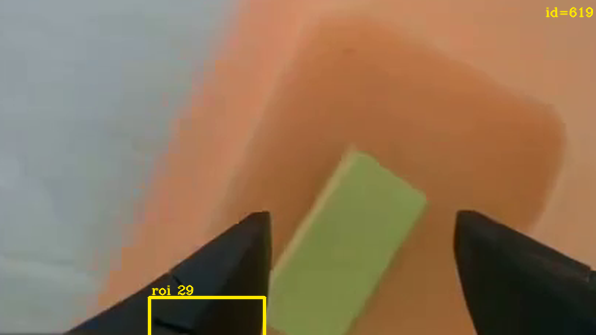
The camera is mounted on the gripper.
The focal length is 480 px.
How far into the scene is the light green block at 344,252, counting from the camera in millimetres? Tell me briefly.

Somewhere near 148 mm.

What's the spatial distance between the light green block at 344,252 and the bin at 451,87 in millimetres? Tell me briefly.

About 76 mm.

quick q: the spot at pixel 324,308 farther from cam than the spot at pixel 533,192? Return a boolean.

false

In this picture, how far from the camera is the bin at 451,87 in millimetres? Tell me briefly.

About 175 mm.

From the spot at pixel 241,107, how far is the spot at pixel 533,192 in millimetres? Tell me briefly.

~114 mm

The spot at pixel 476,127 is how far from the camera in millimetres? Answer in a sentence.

Its depth is about 174 mm.

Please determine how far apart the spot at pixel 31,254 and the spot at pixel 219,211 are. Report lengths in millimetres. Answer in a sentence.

I get 65 mm.

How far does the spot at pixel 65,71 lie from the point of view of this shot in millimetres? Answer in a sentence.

It's roughly 170 mm from the lens.

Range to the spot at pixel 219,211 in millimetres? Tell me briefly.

Close to 172 mm.

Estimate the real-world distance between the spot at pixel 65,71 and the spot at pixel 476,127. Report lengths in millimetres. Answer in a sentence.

I'd say 149 mm.

